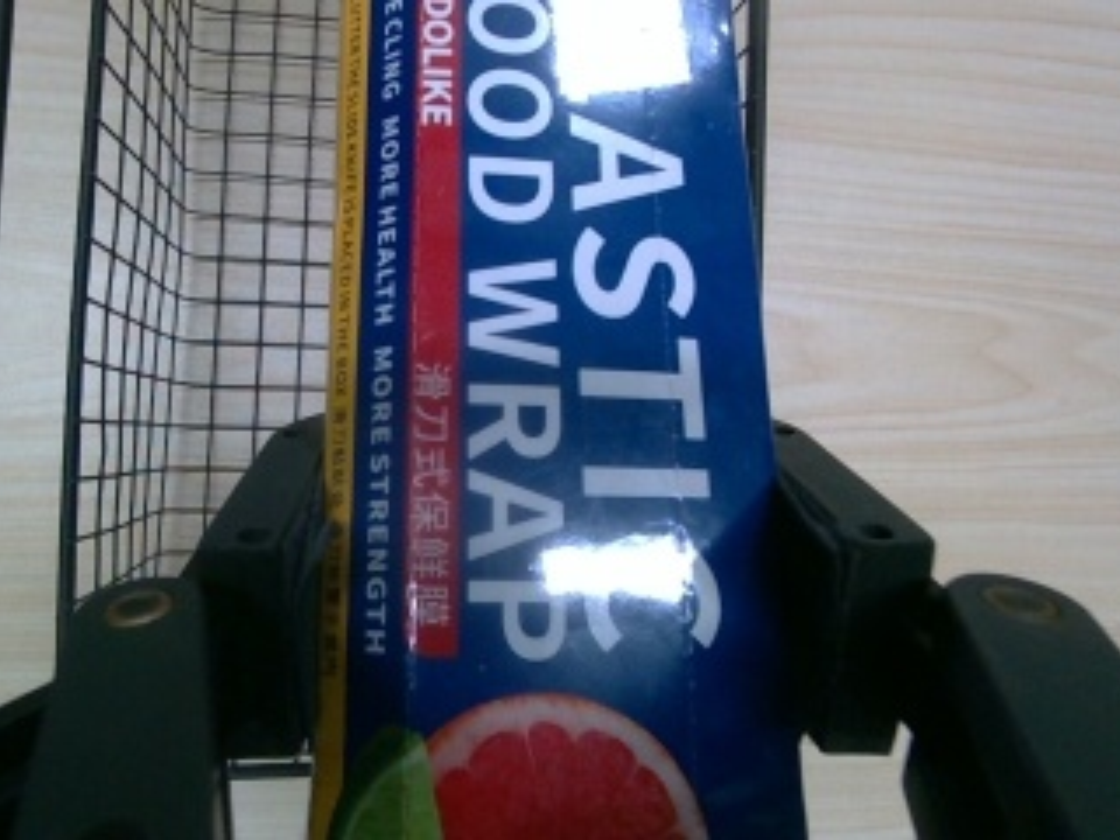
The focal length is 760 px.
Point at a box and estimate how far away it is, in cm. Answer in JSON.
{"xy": [547, 691], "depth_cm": 6.9}
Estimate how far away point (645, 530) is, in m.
0.074
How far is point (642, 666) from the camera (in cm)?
7.1
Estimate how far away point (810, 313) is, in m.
0.258
